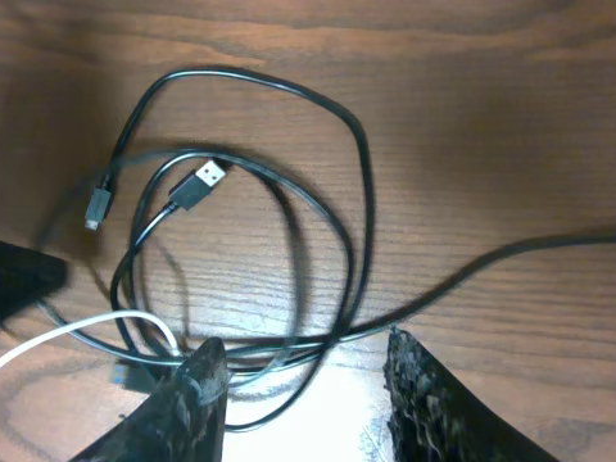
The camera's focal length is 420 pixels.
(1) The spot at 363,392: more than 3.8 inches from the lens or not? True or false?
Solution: True.
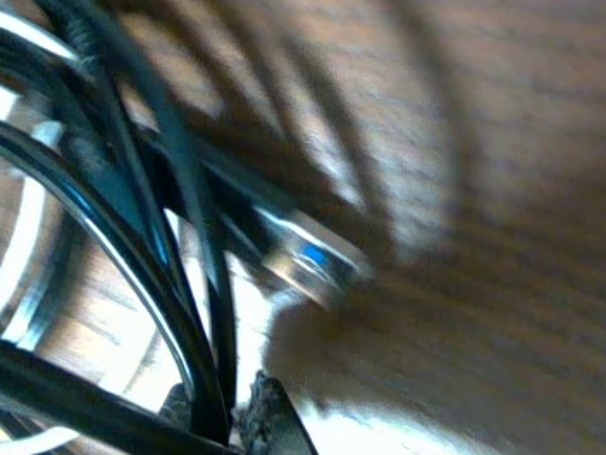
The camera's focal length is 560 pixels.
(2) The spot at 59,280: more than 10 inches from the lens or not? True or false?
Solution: False.
